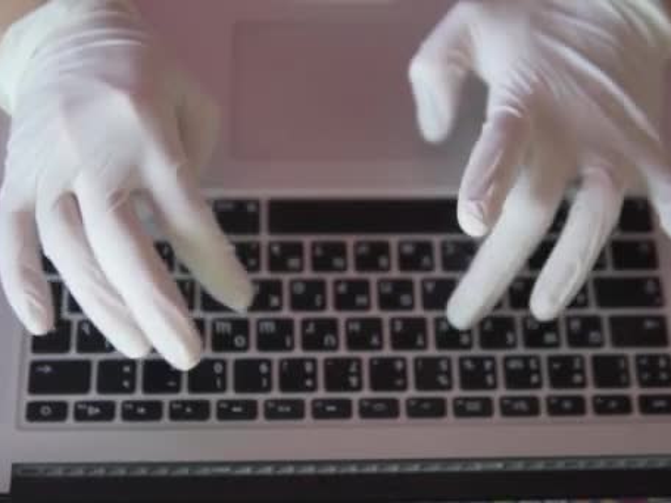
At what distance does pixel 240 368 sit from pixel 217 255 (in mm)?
62

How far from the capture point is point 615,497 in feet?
1.58

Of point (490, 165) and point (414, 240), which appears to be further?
point (414, 240)

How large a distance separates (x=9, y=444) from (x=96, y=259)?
0.11 meters

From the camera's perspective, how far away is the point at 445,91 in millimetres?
498

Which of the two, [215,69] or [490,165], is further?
[215,69]

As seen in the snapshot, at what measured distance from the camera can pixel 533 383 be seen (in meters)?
0.50

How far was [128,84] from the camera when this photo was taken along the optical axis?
0.46 meters

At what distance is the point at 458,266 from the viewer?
20.4 inches

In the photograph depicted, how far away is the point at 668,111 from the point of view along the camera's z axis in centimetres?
56

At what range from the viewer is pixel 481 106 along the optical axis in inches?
21.8

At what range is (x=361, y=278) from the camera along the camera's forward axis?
51cm

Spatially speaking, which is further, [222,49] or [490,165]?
[222,49]

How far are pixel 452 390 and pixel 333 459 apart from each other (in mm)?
67

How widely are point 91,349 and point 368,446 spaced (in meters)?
0.14

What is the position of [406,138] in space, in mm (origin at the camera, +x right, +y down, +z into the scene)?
(38, -60, 543)

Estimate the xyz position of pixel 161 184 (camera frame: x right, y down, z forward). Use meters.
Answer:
(-0.08, -0.03, 0.45)

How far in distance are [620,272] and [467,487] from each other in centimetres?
14

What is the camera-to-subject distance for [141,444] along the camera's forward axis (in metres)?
0.48

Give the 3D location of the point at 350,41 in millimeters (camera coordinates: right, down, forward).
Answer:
(9, -116, 560)
